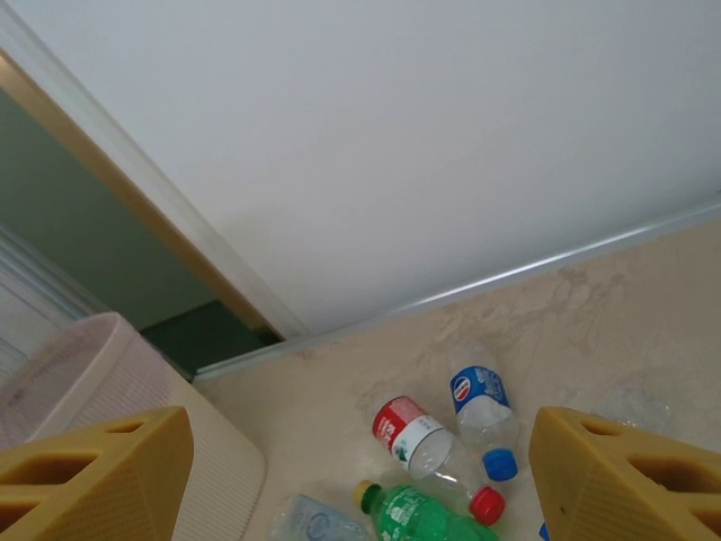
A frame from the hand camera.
Query: Pick the farther one: the spot at pixel (697, 471) or the red-labelled bottle at (411, 434).
Result: The red-labelled bottle at (411, 434)
Query: Measured from the camera, is the spot at pixel (147, 393) farther than the spot at pixel (400, 218)? True or false?
Result: False
Query: Order the spot at pixel (336, 267) and the spot at pixel (578, 154) by distance to the camera: which is closest?
Result: The spot at pixel (578, 154)
Query: I'd like the distance from the camera to the spot at pixel (376, 191).
Result: 69cm
Query: What depth would a depth sensor at the camera report for the spot at pixel (54, 103)?
Result: 68cm
